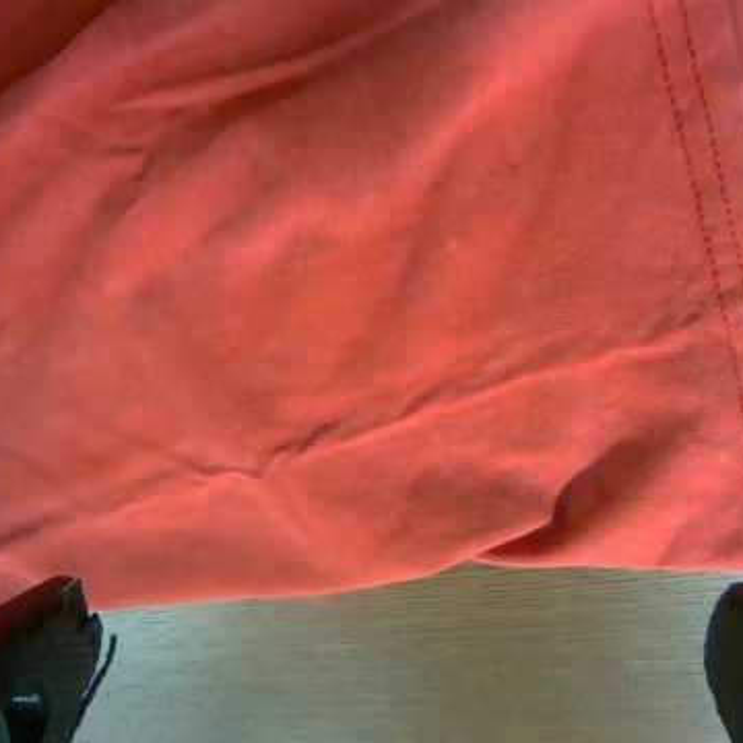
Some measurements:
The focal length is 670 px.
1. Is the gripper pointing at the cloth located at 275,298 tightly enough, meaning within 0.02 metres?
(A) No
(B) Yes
(A) No
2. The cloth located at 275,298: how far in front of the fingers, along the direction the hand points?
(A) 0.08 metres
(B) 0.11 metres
(B) 0.11 metres
